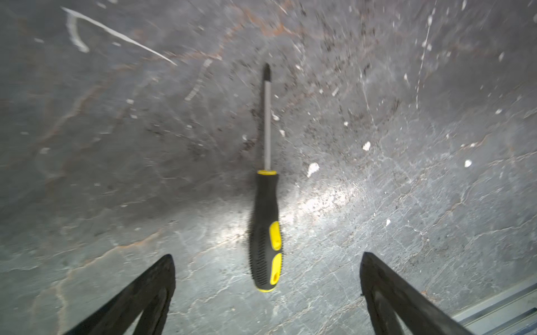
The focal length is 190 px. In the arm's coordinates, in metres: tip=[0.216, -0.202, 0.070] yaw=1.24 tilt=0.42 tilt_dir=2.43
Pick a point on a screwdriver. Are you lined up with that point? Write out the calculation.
Screwdriver: pixel (266, 220)
Where the gripper would land: (256, 230)
Error right in the image: about 0.008 m
Error up in the image: about 0.006 m
Image right, in the arm's axes = (cos(yaw), sin(yaw)) = (cos(1.24), sin(1.24)) = (0.325, 0.946)
Image up, in the arm's axes = (-sin(yaw), cos(yaw)) = (-0.946, 0.325)
Move = error right * image right + error up * image up = 0.008 * (0.325, 0.946) + 0.006 * (-0.946, 0.325) = (-0.003, 0.010) m
New position = tip + move = (0.216, -0.202) + (-0.003, 0.010) = (0.213, -0.192) m
Length of the move = sqrt((-0.003)^2 + 0.010^2) = 0.010 m
Lined up (within 0.02 m)? 0.010 < 0.02, so yes
